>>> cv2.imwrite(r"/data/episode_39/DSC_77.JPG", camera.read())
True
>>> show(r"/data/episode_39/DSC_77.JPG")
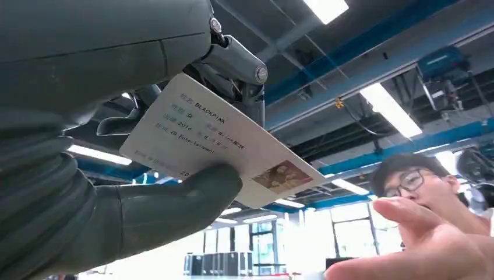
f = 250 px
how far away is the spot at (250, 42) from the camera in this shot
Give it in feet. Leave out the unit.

7.1

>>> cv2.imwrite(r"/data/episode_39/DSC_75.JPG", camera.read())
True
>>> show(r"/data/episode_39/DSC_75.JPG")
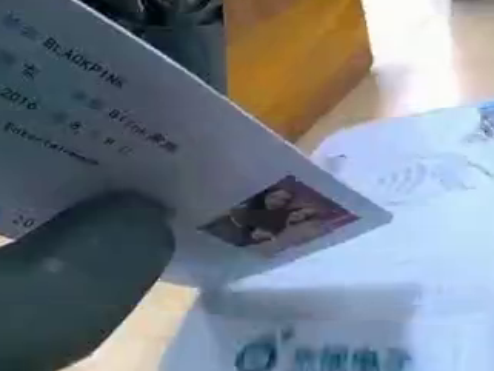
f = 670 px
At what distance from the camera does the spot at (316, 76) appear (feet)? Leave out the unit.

1.0

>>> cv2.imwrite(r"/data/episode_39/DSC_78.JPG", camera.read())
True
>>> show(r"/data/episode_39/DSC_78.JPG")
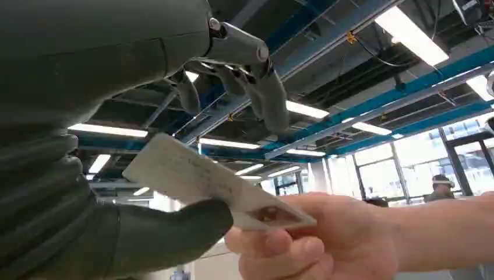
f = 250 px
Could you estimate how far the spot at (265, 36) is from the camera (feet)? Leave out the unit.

7.9

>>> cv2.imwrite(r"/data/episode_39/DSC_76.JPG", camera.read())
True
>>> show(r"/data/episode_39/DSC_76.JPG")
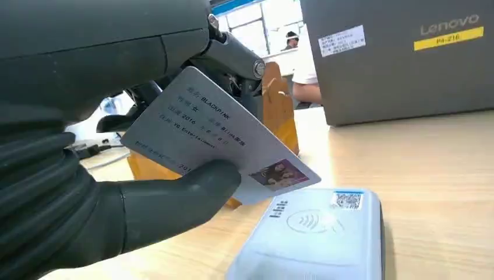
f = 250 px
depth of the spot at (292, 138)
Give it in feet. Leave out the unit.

1.3

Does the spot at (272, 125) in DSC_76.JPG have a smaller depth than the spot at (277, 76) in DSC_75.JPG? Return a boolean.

False

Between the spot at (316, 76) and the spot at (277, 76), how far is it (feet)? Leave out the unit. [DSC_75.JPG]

0.1

